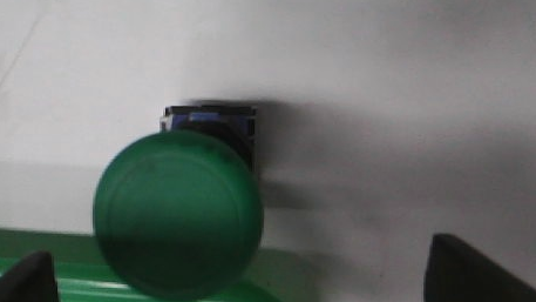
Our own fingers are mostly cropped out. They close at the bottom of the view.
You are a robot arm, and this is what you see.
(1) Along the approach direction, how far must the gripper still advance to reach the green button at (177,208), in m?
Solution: approximately 0.015 m
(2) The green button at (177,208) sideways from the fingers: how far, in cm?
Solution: 1.6 cm to the left
